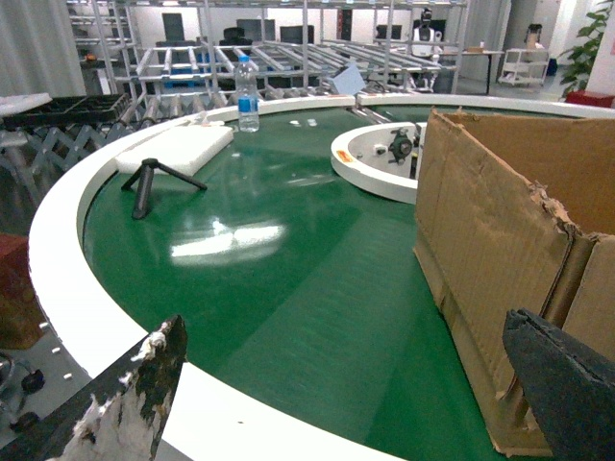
How far is the box at pixel (x=503, y=247) from my fingertips (cm)? Answer: 22.3 cm
